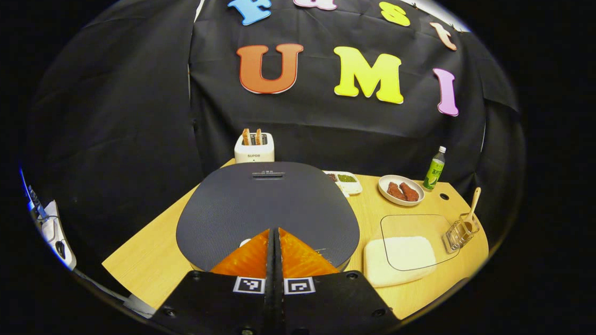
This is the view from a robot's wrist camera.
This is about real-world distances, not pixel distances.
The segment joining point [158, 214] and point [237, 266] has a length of 0.935 m.
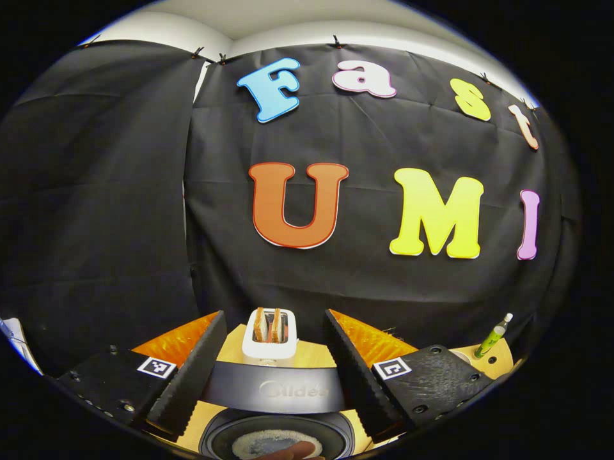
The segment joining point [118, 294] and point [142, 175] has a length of 0.480 m.
